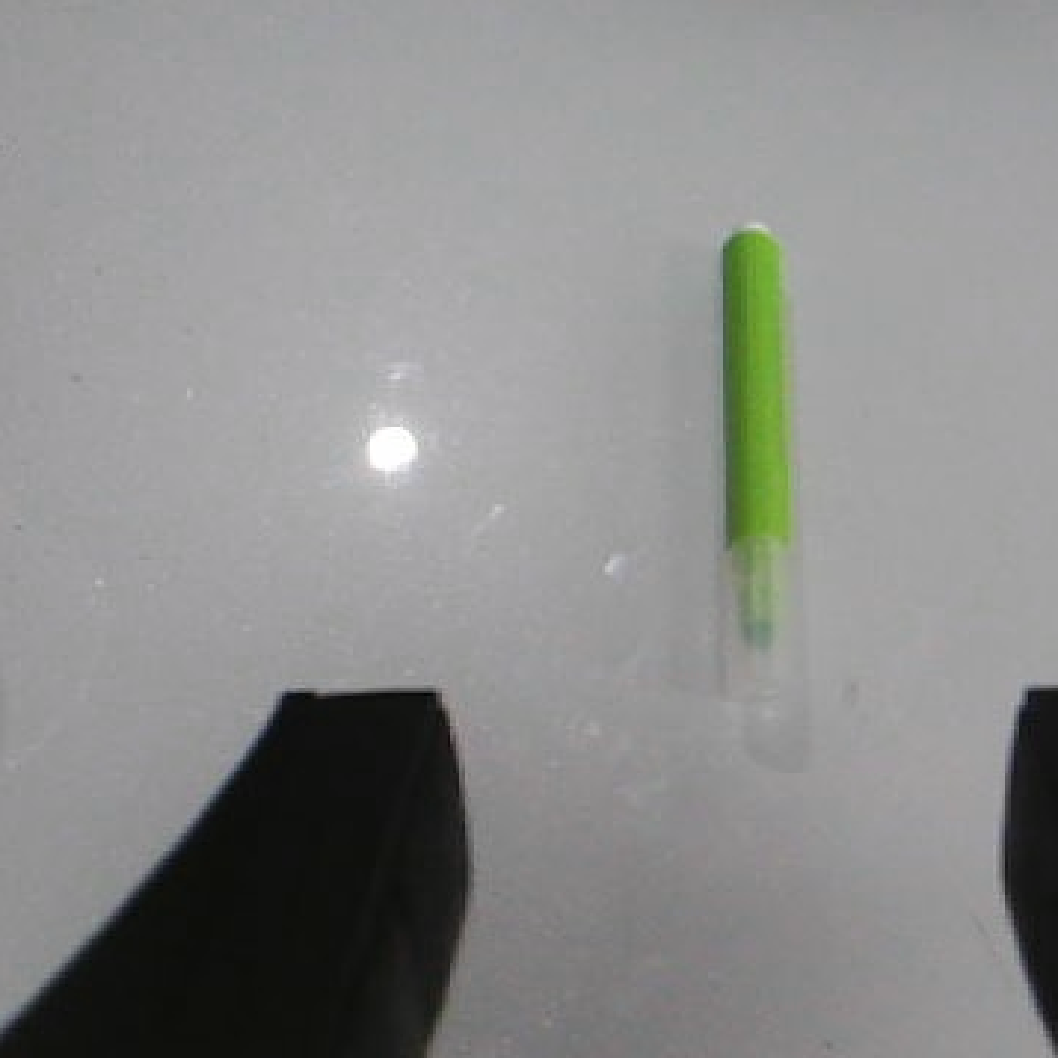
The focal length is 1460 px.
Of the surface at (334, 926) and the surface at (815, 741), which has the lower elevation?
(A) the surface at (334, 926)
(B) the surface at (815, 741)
B
